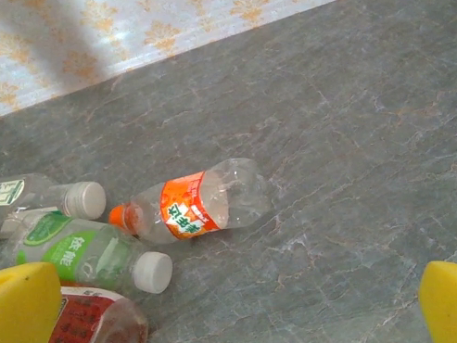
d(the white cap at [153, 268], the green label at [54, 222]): 118 millimeters
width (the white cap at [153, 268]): 33 millimeters
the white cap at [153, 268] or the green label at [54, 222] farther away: the green label
